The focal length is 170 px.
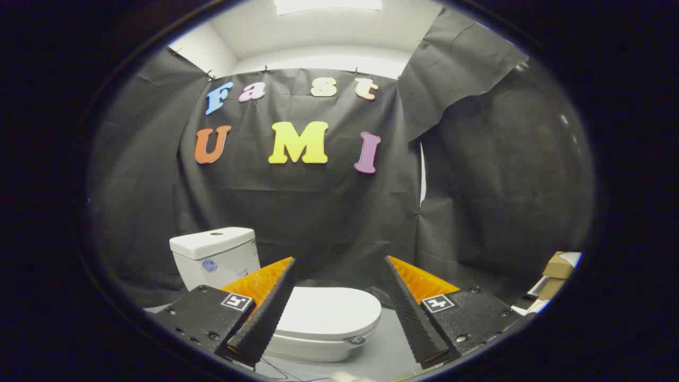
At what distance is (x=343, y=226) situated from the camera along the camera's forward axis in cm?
113.7

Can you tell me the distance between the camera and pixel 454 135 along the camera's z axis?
64.1 centimetres

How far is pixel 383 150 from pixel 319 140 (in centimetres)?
45.4

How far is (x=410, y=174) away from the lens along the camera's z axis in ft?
3.49

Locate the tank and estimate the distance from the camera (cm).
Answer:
(214, 257), 32.6 cm

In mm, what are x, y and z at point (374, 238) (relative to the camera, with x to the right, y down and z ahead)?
(210, 361, 1150)

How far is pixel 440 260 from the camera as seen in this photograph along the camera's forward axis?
73.2cm

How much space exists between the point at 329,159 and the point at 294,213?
469 millimetres

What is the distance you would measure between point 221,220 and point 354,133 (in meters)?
1.22

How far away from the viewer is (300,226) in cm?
109.9

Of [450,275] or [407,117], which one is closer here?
[450,275]

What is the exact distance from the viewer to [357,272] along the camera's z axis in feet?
3.71

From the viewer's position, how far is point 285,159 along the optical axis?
1078 mm

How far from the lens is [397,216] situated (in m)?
1.12

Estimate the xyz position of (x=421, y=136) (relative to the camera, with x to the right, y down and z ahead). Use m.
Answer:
(0.511, -0.430, 0.983)

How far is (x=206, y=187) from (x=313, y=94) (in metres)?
1.19

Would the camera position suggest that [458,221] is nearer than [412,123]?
Yes
